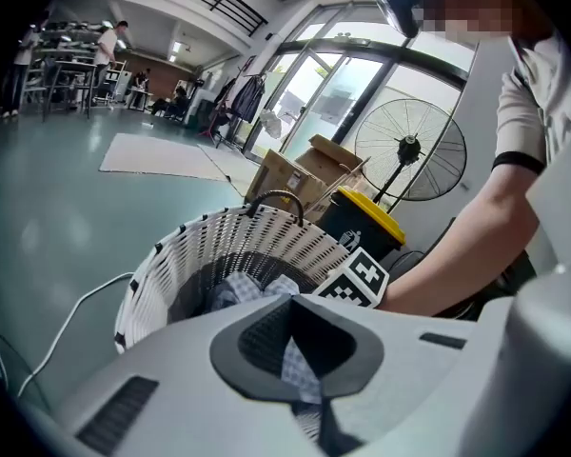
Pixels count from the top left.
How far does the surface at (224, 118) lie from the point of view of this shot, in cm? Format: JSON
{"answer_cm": 236}

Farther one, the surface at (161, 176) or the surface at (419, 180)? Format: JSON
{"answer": "surface at (161, 176)"}

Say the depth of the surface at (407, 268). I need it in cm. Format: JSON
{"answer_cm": 79}

